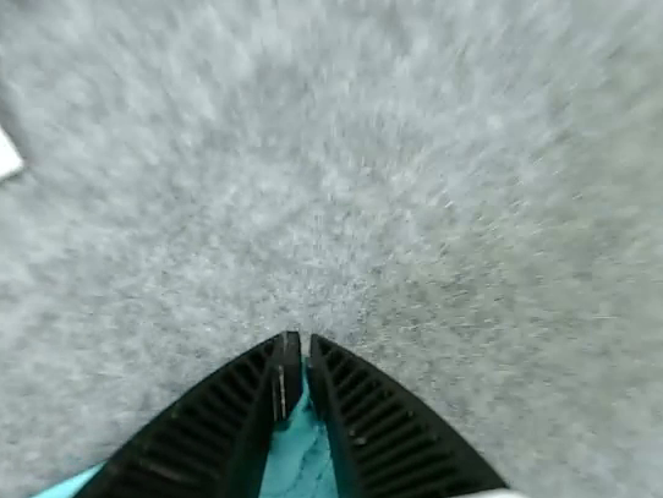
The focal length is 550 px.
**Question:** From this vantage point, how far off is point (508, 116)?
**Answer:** 0.174 metres

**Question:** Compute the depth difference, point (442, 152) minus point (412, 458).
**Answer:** 0.085 metres

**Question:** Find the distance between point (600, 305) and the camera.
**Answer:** 0.197 metres

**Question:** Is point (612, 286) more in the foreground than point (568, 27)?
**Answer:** no

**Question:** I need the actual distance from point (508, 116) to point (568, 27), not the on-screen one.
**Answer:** 0.030 metres

